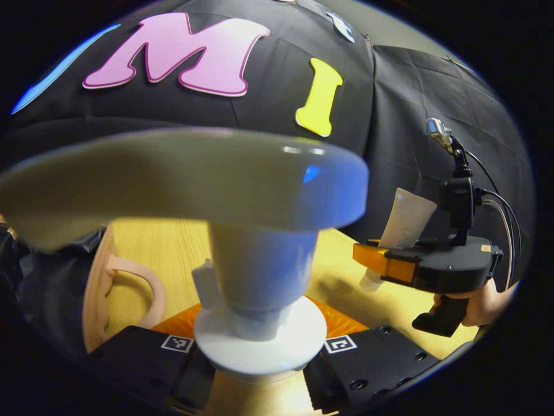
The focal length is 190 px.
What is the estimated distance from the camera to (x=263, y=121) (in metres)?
0.415

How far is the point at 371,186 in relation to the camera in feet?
2.378

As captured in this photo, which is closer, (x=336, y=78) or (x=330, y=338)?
(x=330, y=338)

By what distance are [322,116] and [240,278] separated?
1.945 feet

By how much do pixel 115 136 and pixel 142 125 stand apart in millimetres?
64

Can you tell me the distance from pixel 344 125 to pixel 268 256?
0.681 meters

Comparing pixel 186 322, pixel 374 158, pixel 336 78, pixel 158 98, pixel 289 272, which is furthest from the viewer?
pixel 374 158

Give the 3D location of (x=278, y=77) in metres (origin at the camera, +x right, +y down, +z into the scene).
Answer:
(0.011, -0.378, 0.367)

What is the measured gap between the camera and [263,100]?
383mm

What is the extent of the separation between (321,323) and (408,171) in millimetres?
804

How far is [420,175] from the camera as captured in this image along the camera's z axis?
0.596 m

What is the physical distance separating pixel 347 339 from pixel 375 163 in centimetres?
80.1

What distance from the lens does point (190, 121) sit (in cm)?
32.0

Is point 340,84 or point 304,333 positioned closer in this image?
point 304,333

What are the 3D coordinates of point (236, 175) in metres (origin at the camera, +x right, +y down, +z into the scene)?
(-0.008, -0.008, 0.038)

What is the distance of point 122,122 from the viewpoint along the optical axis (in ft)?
0.761

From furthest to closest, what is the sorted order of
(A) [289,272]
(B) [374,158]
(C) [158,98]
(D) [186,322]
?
(B) [374,158] > (C) [158,98] > (D) [186,322] > (A) [289,272]

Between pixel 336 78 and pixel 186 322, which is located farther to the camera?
pixel 336 78

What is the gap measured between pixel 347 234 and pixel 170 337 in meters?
0.832

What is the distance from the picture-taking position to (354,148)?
0.668 m

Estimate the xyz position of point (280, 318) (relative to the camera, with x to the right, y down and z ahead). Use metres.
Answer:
(0.002, 0.051, 0.064)

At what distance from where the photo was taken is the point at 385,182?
69.1cm

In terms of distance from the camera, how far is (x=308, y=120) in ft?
1.598
